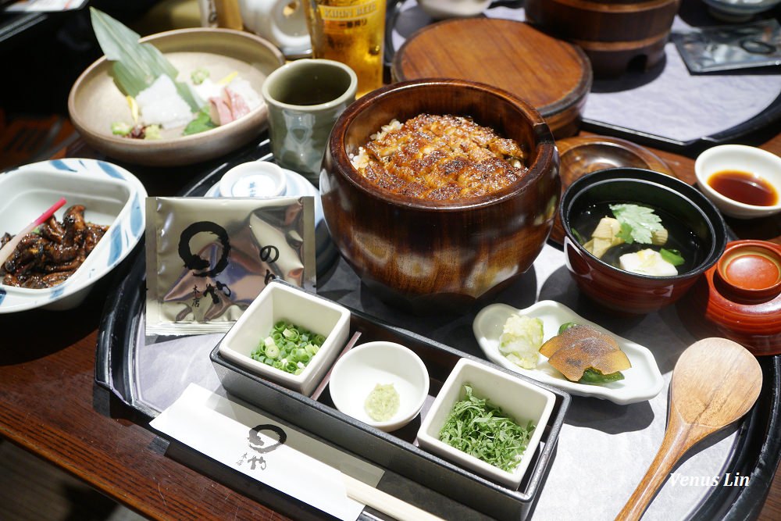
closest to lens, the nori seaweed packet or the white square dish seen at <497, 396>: The white square dish
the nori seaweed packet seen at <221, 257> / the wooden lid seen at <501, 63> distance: 12.1 inches
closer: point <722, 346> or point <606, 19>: Point <722, 346>
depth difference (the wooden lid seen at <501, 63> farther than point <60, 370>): 6.3 inches
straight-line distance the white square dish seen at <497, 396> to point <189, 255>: 8.6 inches
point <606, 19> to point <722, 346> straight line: 12.6 inches
